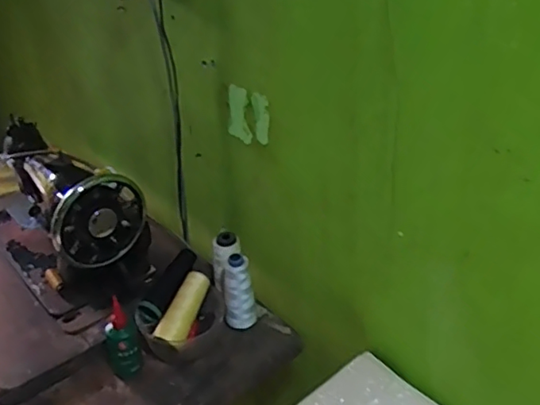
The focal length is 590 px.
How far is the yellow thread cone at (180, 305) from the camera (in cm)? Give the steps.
Edges: (205, 275), (165, 342)
Physical size ≈ 10.8 cm
Apparent size = √((205 − 165)² + (342 − 275)²) = 78 px
Depth = focal length × physical size / apparent size = 590 × 10.8 / 78 = 81.7 cm
